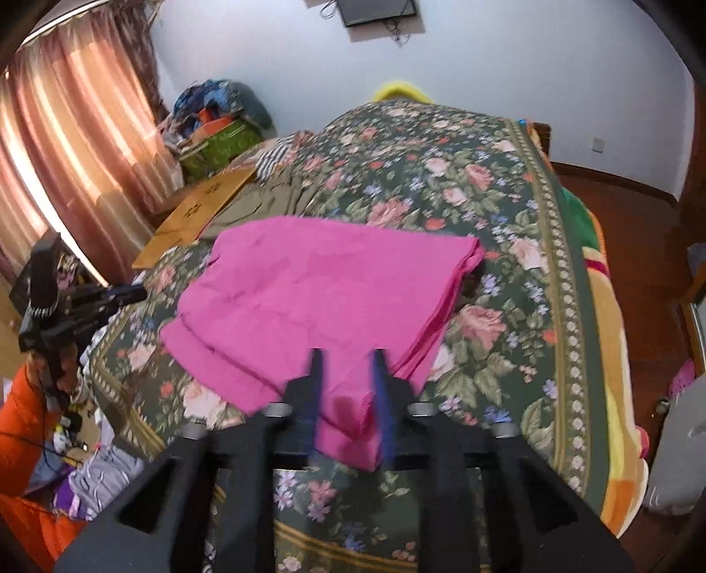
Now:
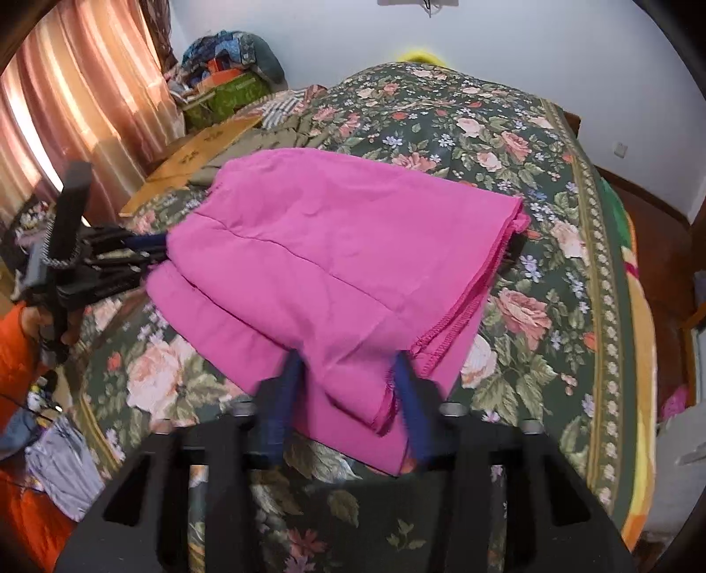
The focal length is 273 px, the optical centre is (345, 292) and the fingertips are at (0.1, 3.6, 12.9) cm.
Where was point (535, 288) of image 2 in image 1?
[493, 301]
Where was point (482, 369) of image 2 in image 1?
[442, 366]
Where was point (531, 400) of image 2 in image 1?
[489, 388]
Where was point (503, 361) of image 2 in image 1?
[461, 360]
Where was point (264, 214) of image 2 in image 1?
[260, 284]
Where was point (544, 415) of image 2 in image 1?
[503, 399]
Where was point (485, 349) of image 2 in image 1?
[444, 353]
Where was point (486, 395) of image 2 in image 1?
[448, 385]
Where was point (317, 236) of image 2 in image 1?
[304, 299]
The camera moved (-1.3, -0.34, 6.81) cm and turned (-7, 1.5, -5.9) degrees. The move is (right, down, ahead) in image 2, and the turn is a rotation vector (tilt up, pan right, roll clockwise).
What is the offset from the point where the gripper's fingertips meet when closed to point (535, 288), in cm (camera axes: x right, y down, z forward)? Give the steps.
In image 1: (493, 301)
Lens distortion: too large to triangulate
Estimated depth ~ 18.7 cm
Right of the camera ~ 15.8 cm
Down from the camera ~ -0.3 cm
Offset = (right, down, depth) - fingertips = (15.8, -0.3, 18.7) - (0.1, 3.6, 12.9) = (15.7, -3.9, 5.8) cm
Between the fingers? no
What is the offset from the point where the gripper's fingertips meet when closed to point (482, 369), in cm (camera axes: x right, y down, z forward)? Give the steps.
In image 1: (442, 366)
Lens distortion: too large to triangulate
Estimated depth ~ 13.8 cm
Right of the camera ~ 7.9 cm
Down from the camera ~ 4.4 cm
Offset = (right, down, depth) - fingertips = (7.9, 4.4, 13.8) - (0.1, 3.6, 12.9) = (7.8, 0.8, 0.9) cm
Between the fingers? no
